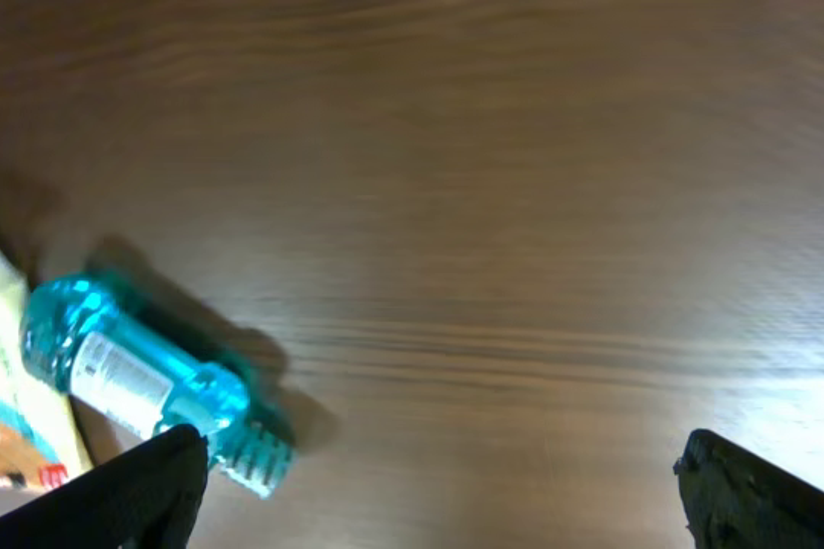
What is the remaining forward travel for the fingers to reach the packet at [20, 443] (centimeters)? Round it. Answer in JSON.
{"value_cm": 18}
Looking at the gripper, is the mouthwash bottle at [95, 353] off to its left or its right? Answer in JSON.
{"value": "left"}
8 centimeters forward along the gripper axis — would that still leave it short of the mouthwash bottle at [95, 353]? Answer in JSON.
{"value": true}
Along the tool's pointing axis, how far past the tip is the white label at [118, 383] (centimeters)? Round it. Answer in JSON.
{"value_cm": 15}
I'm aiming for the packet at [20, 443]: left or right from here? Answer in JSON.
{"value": "left"}
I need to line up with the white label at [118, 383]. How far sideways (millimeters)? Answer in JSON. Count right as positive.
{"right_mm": -185}
